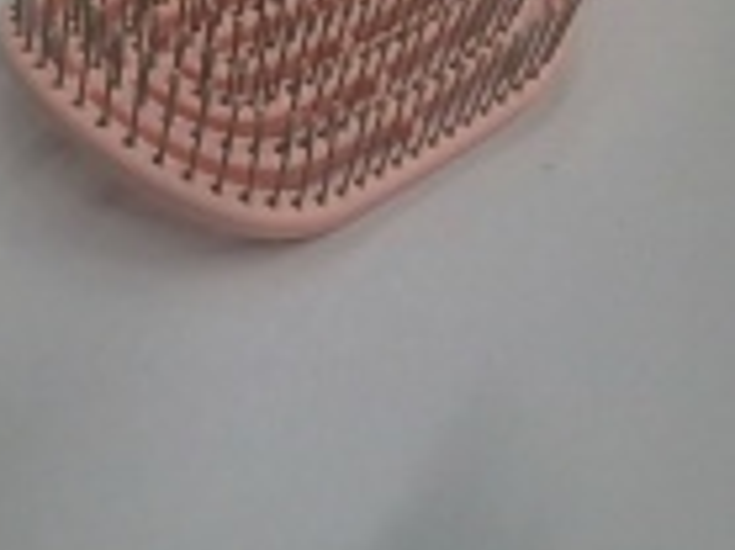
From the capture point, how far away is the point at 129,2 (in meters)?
0.206

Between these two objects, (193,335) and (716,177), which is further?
(716,177)

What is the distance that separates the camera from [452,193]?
214mm

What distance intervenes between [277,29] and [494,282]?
0.061m

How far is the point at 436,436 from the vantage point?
0.180m

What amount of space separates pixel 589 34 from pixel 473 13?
0.133 ft

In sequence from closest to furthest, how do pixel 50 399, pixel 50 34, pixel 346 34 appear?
pixel 50 399, pixel 50 34, pixel 346 34

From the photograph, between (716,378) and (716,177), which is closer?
(716,378)

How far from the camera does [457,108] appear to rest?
21.3cm

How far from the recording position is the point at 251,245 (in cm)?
19.4

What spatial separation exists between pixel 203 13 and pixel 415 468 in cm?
9.2

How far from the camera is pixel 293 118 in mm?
198

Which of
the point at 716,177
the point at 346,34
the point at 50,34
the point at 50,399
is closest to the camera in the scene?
the point at 50,399

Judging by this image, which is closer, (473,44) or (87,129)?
(87,129)

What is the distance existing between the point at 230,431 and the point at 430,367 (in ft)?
0.117

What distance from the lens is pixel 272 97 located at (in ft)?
0.654

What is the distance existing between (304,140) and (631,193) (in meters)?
0.068

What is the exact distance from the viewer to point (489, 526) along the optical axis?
172 mm

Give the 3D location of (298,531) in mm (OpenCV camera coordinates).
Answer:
(-10, 37, 164)

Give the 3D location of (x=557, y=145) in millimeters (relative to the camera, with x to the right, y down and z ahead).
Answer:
(36, -25, 229)

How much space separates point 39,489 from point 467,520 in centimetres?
6.3

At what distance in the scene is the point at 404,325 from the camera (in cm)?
19.2

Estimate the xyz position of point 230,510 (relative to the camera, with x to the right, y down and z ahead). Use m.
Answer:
(-0.020, 0.034, 0.163)
